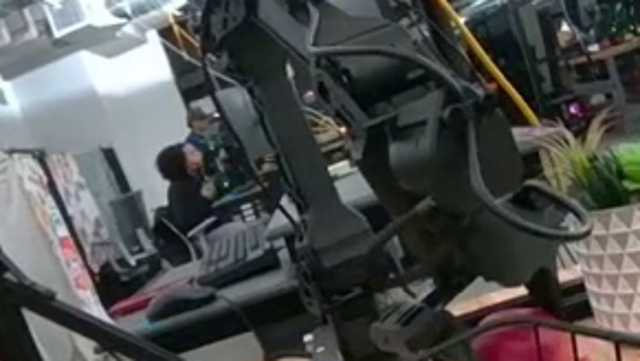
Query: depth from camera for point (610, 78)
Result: 553.0 centimetres.
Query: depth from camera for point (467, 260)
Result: 51.2 centimetres.
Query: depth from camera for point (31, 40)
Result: 568.0 centimetres.
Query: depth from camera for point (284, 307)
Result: 110.7 centimetres.
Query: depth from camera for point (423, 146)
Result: 47.2 centimetres.
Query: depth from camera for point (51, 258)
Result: 564.9 centimetres.
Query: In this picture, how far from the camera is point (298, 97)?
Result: 74.3 centimetres.
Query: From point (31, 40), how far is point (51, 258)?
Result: 176.5 centimetres.
